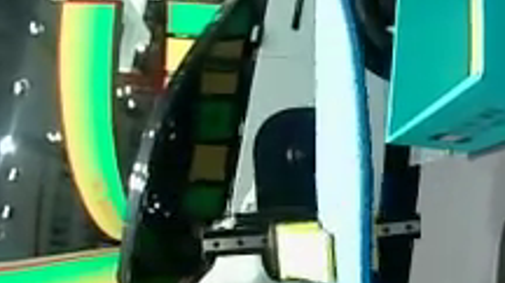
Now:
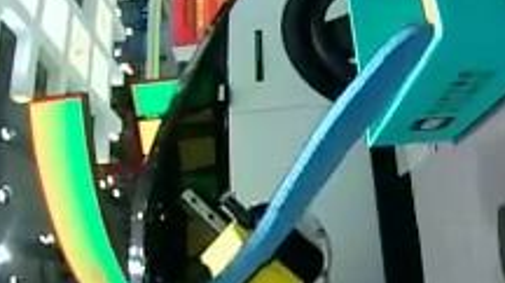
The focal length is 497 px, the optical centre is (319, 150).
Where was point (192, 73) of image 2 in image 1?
[232, 6]
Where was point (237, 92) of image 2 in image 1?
[270, 35]
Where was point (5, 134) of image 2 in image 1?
[33, 28]
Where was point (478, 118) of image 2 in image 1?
[497, 143]
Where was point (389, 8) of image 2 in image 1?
[436, 6]
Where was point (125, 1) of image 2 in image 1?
out of view
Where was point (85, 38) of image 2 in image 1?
out of view
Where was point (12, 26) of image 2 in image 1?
out of view
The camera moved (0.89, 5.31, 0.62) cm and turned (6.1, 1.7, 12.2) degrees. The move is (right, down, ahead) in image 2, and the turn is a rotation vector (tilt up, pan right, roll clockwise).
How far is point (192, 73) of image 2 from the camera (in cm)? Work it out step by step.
Same point in image 1: (232, 6)
Lens distortion: too large to triangulate
Estimated depth ~ 290.1 cm
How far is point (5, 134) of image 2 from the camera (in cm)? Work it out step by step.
Same point in image 1: (33, 28)
Lens distortion: too large to triangulate
Estimated depth ~ 628.3 cm
